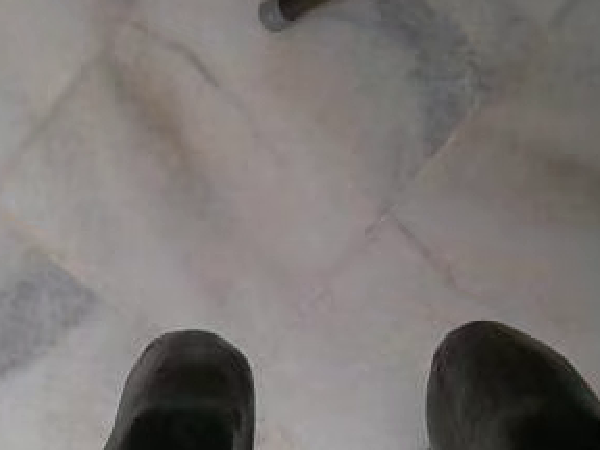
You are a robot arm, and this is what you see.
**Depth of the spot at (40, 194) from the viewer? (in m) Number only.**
0.715

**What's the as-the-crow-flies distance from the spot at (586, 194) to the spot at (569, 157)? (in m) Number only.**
0.032

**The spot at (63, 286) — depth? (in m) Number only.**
0.700

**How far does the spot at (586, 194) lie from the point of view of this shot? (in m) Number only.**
0.657

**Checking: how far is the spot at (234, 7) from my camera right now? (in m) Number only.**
0.719

